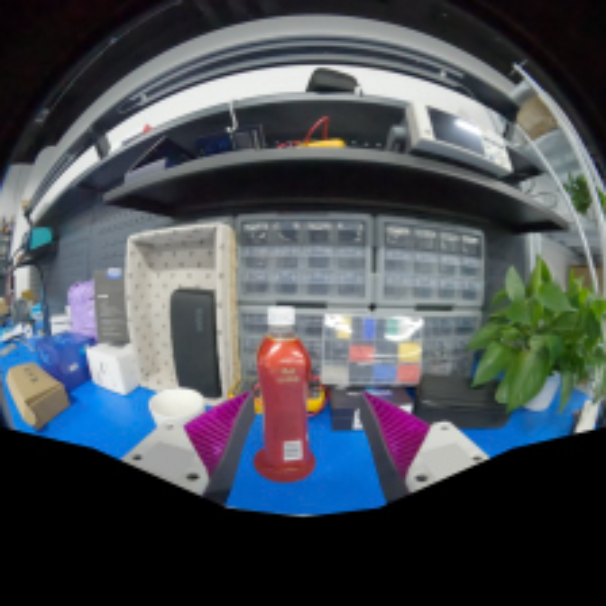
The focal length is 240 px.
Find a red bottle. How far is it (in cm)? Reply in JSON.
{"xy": [282, 363], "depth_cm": 22.5}
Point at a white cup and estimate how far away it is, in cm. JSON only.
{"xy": [177, 407], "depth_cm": 31.0}
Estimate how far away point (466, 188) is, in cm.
32.3
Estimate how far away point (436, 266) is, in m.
0.44
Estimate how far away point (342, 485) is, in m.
0.24
